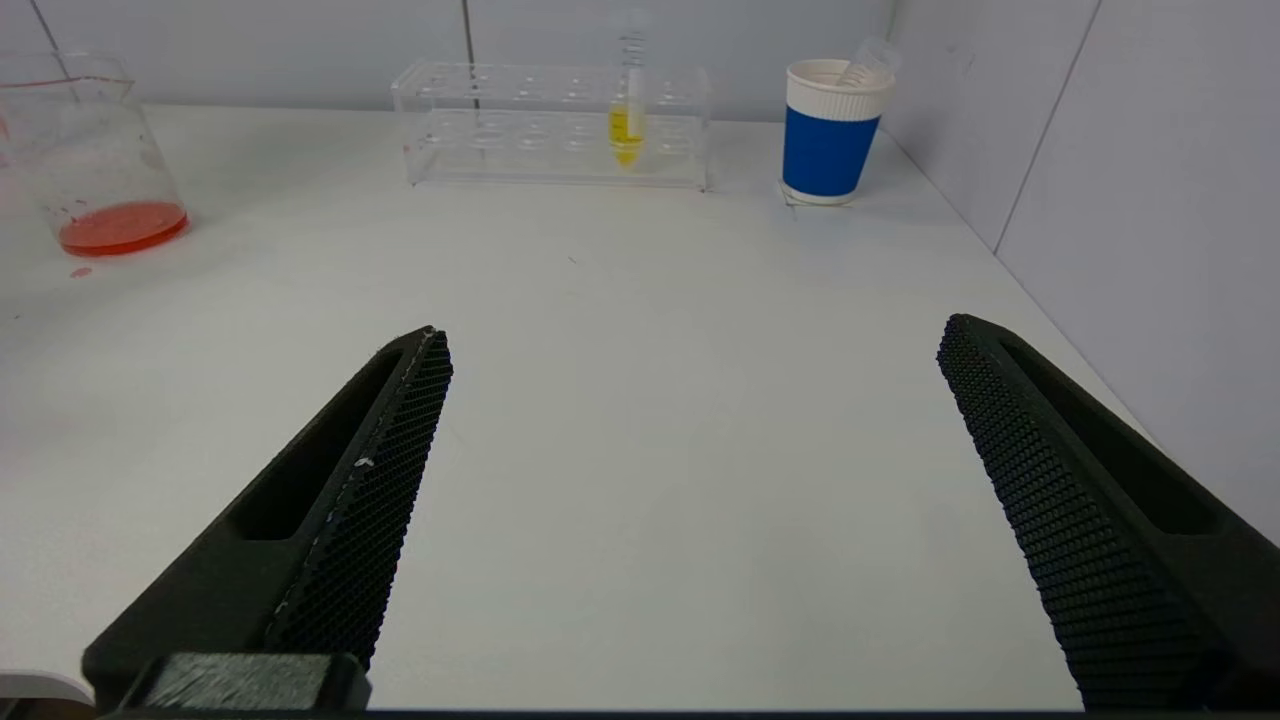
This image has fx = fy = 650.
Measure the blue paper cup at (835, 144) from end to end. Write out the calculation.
True span ≈ 11.2 cm
Endpoints: (831, 204), (842, 60)
Span in the image = √((842 − 831)² + (204 − 60)²) = 144 px
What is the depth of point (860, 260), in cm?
44.1
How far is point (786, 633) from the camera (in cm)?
22.8
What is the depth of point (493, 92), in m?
0.656
